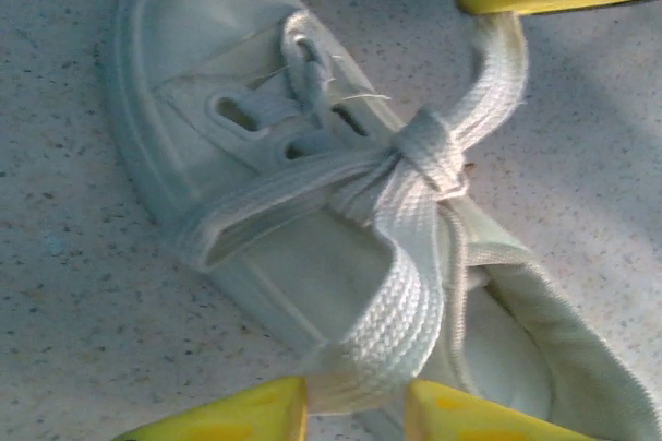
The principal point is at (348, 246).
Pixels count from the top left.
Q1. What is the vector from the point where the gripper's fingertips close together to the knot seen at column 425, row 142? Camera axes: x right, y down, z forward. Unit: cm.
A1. (1.8, -6.0, 1.3)

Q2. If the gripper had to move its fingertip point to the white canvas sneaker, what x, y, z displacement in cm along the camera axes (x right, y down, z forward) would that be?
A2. (-0.9, -4.5, 3.3)

